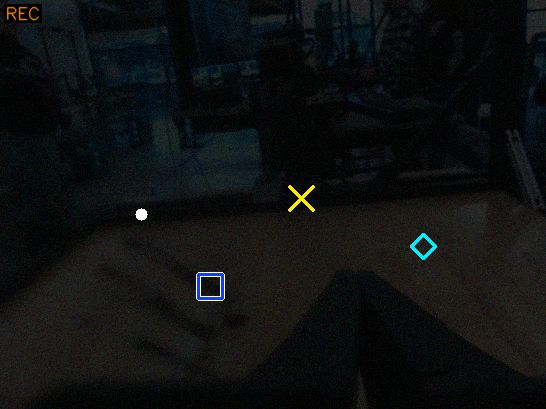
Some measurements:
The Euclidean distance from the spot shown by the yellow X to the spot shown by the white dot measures 11 in.
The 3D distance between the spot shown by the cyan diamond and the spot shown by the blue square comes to 11 in.
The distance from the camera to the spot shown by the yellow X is 30 in.
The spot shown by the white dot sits 31 in from the camera.
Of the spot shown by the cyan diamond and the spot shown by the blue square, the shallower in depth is the spot shown by the blue square.
